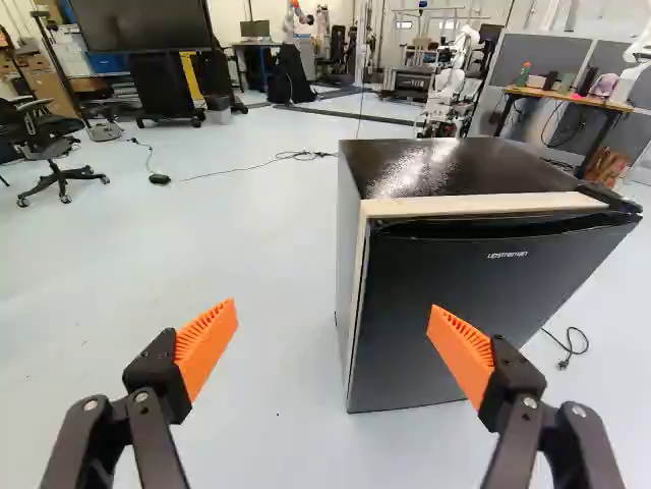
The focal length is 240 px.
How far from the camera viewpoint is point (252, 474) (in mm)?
661

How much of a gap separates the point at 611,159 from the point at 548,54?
1179 mm

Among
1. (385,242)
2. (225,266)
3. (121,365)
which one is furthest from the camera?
(225,266)

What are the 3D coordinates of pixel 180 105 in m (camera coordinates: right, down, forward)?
(-2.086, -2.014, 3.164)

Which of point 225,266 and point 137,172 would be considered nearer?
point 225,266

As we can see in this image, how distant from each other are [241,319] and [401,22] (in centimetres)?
761.6

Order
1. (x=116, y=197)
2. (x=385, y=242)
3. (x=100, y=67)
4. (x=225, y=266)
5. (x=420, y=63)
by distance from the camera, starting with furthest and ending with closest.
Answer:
(x=420, y=63) → (x=100, y=67) → (x=116, y=197) → (x=225, y=266) → (x=385, y=242)

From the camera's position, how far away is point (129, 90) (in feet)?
12.03

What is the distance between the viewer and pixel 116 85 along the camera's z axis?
11.893 ft

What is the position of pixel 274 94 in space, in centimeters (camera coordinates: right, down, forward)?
(-121.5, -313.8, 463.5)

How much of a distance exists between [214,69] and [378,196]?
162.08 inches

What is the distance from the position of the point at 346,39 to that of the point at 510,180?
762.8cm

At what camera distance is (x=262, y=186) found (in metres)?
2.04

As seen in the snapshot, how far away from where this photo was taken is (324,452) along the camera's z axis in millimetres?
706

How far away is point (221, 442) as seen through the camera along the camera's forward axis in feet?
2.34

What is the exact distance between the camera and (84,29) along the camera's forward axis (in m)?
2.31

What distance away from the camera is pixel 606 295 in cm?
126.8

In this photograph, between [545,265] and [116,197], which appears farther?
[116,197]

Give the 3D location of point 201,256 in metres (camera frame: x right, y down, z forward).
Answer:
(-0.762, -0.001, 1.360)

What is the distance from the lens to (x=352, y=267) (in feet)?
1.73

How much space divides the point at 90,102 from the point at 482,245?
5.71 m

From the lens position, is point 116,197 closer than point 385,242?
No

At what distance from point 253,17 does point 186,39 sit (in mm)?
3078
